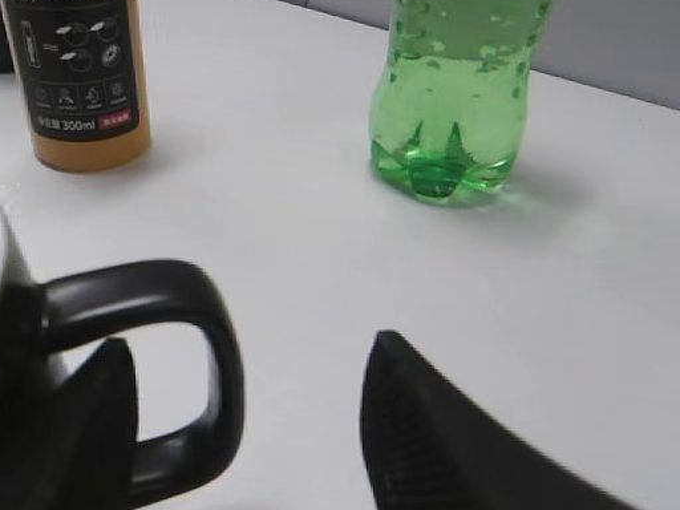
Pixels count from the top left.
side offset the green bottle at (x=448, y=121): Right by 7.6 cm
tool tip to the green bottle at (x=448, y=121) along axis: 14.1 cm
